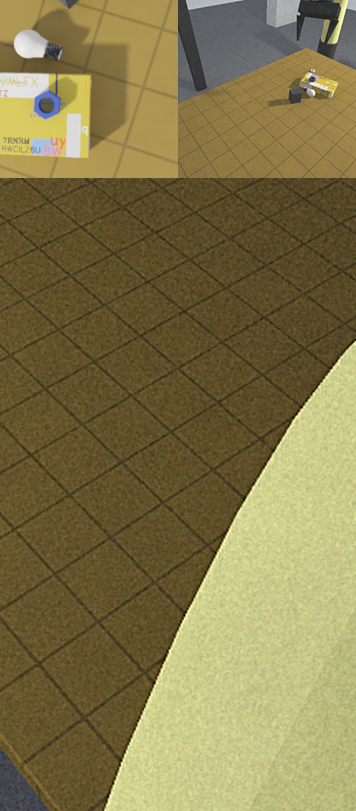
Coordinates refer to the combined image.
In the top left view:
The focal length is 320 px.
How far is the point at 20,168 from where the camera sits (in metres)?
0.282

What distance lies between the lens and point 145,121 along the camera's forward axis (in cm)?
27.9

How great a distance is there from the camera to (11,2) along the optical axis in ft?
0.900

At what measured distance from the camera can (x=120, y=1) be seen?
0.273 metres

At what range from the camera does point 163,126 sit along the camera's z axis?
279mm

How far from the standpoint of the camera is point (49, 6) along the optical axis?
274 mm

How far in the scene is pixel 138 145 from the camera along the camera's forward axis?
0.918 feet
